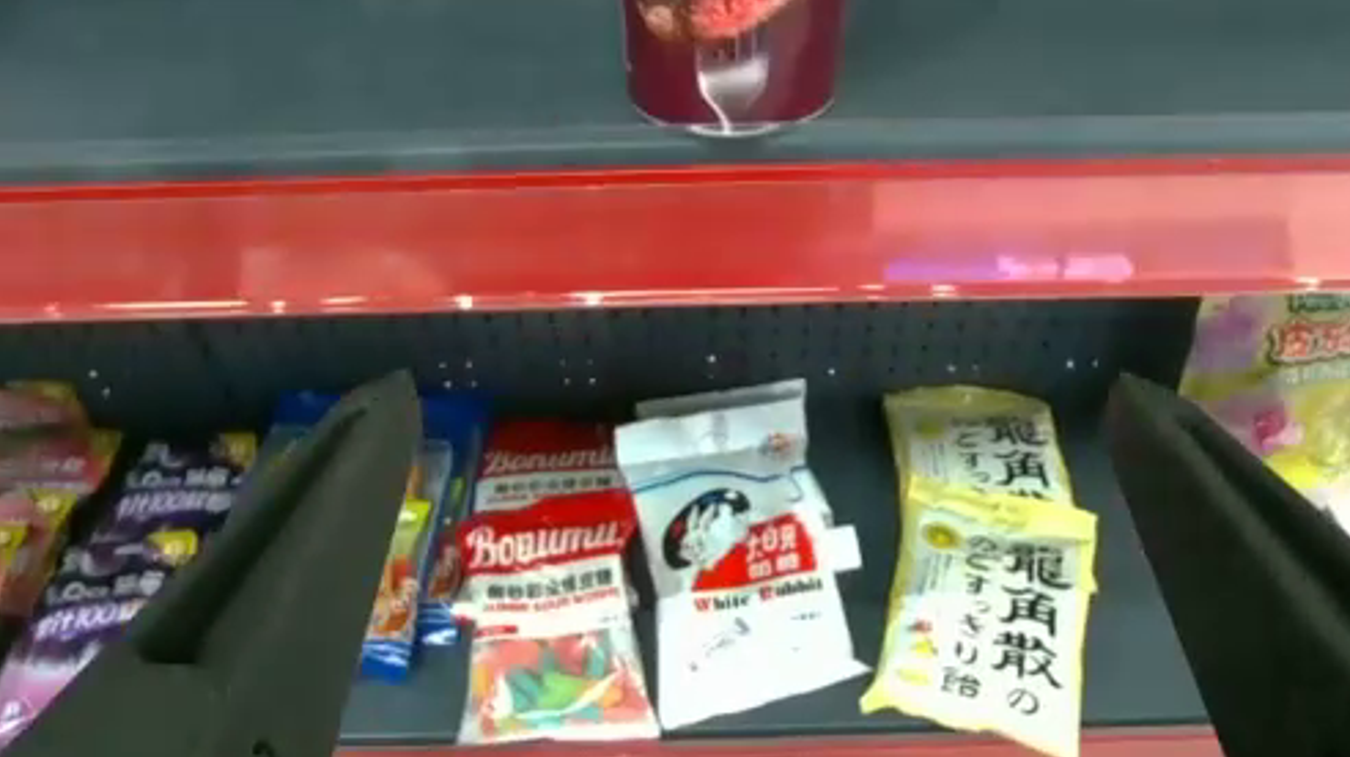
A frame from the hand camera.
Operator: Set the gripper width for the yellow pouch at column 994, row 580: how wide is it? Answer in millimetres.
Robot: 124 mm.
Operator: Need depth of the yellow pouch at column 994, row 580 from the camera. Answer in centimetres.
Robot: 61.8 cm.
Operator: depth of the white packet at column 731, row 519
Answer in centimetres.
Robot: 62.9 cm.
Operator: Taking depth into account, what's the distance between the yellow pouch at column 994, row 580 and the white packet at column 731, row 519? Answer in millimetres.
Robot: 184 mm.
